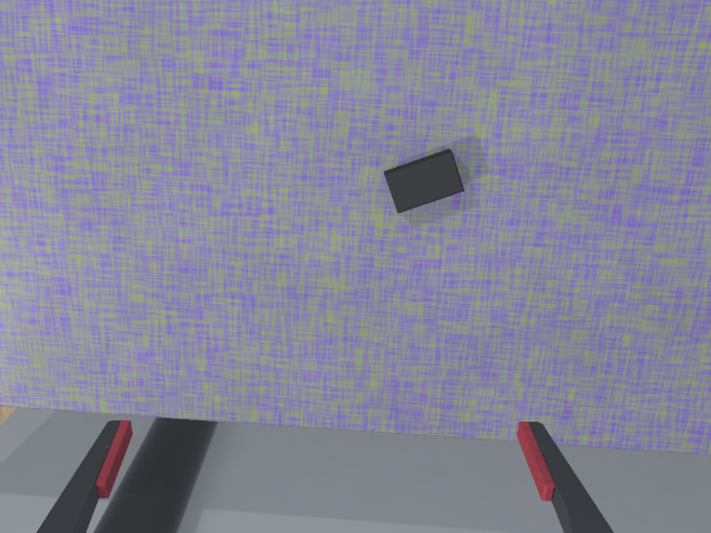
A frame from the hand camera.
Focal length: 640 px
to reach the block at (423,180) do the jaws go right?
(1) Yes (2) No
1
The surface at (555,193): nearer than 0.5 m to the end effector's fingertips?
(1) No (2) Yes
2
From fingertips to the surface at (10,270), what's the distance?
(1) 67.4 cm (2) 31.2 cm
2
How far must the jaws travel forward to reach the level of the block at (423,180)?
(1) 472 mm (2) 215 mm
2
